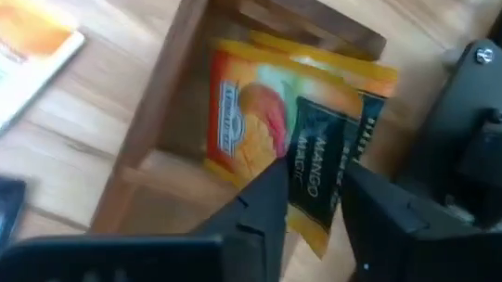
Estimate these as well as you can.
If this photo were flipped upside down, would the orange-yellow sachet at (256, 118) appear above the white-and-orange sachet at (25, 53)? yes
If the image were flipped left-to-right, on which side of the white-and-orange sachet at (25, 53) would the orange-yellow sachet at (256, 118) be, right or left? left
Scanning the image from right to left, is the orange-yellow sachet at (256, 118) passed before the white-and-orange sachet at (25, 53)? yes
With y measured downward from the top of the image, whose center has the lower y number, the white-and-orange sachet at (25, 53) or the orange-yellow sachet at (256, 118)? the white-and-orange sachet
